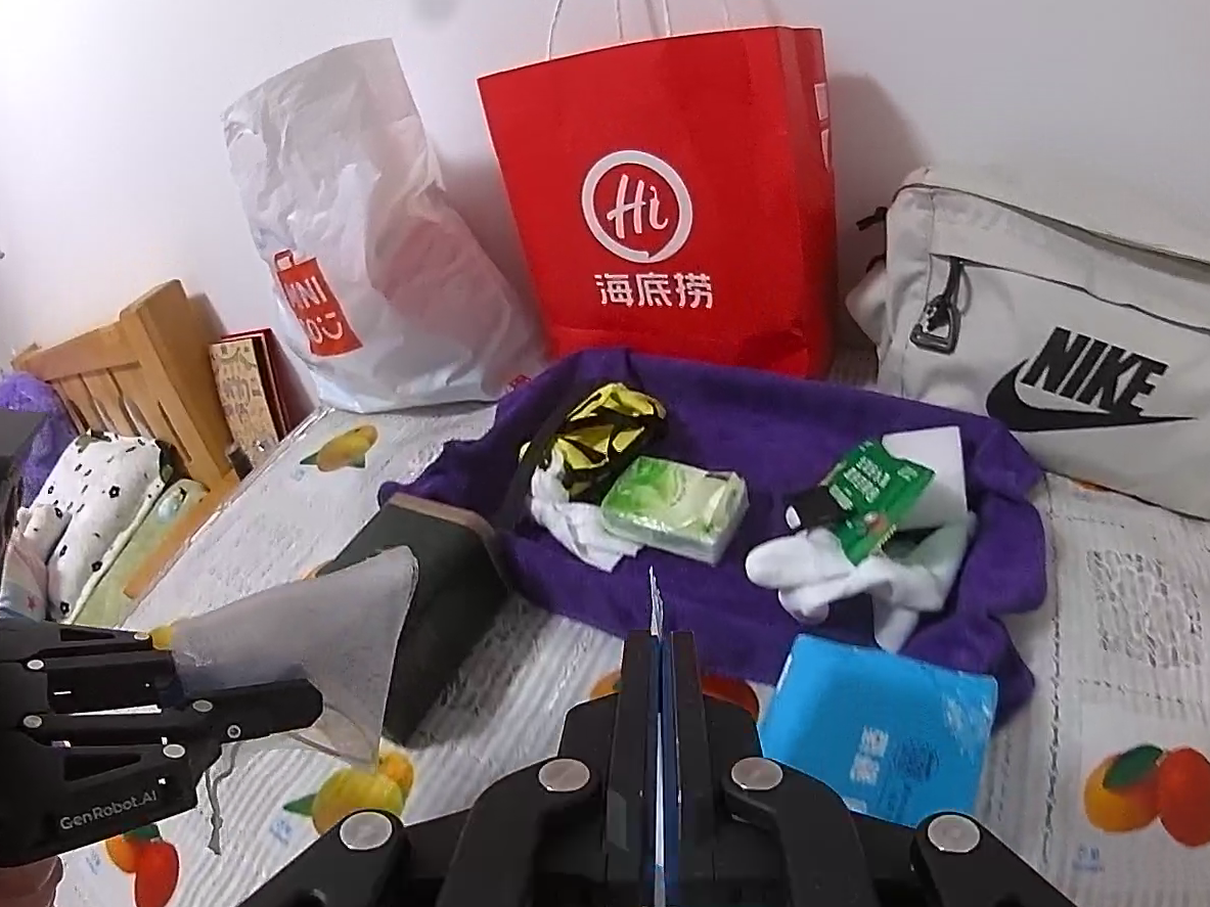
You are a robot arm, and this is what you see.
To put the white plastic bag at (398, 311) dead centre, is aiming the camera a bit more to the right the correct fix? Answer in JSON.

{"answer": "no"}

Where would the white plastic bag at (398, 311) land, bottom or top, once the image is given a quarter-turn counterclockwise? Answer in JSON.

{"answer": "bottom"}

